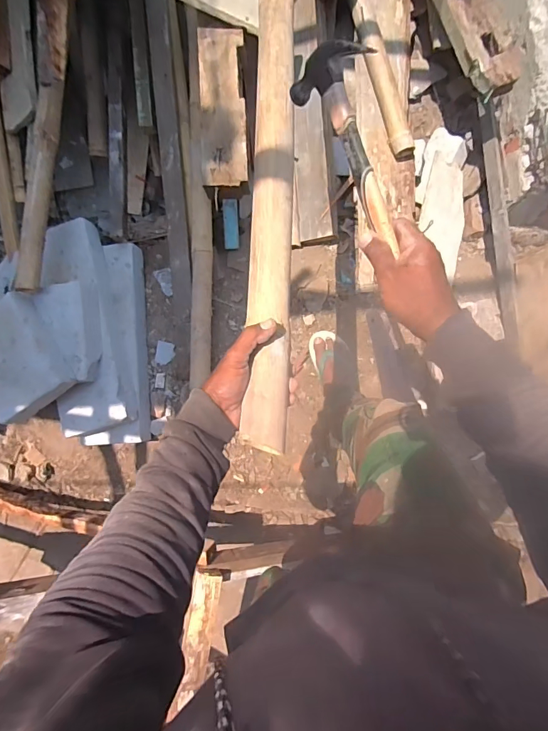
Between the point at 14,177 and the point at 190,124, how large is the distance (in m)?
0.57

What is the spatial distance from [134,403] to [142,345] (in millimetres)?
190

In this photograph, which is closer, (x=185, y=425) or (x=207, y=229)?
(x=185, y=425)

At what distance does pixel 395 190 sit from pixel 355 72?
394mm

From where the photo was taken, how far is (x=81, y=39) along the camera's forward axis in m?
1.29

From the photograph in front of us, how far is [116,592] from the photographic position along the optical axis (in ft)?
1.20

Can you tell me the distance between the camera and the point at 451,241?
4.169 ft

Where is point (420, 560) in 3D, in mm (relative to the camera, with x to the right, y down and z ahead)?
(168, 224, 473)

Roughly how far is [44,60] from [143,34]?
36.8 cm

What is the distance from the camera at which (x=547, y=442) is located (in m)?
0.36

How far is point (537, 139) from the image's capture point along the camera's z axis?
1.14 m

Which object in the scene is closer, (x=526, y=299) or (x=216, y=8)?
(x=216, y=8)

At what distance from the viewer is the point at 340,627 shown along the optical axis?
0.978ft

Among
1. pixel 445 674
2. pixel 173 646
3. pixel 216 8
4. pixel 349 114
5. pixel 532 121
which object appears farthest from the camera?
pixel 532 121

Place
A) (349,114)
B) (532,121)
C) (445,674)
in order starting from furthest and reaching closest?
1. (532,121)
2. (349,114)
3. (445,674)

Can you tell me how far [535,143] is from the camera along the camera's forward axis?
1144 millimetres

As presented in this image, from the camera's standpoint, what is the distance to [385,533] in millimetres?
568

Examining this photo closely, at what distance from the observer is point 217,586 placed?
96.7 centimetres

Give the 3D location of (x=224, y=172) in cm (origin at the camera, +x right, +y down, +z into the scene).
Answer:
(-12.5, -48.7, 103.4)

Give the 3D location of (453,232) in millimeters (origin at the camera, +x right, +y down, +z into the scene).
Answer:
(555, -413, 1274)

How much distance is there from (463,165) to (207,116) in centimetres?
85.3

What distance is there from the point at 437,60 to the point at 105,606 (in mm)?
1742

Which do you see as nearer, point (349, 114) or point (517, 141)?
point (349, 114)
